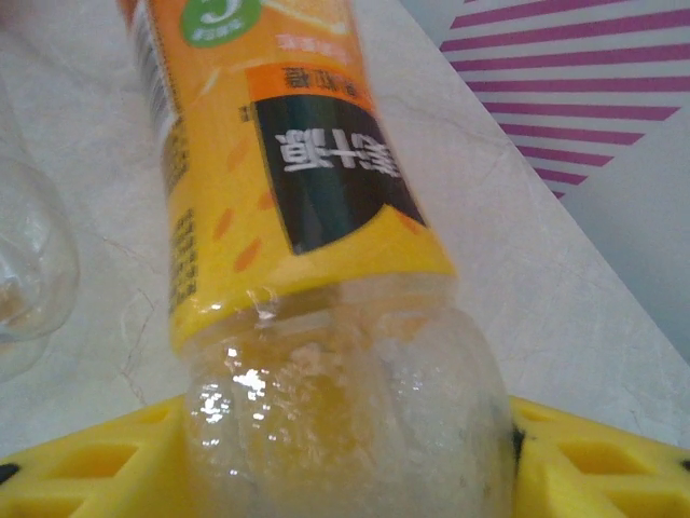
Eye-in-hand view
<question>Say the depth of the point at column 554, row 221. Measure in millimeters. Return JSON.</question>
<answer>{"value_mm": 158}</answer>
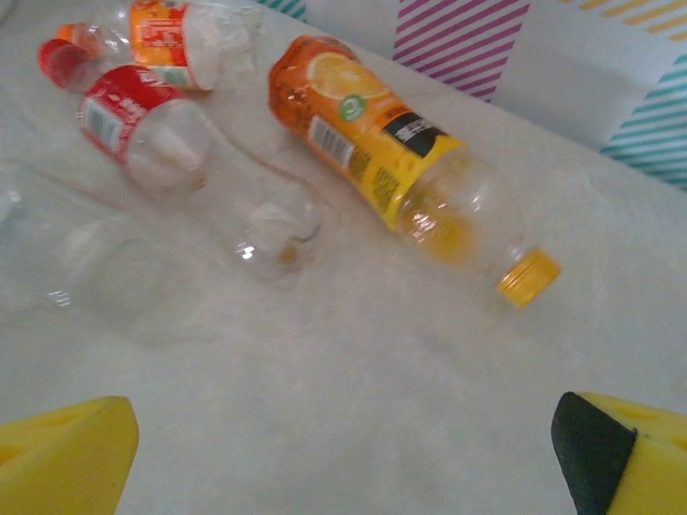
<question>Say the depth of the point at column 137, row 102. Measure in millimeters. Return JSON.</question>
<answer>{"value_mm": 237}</answer>
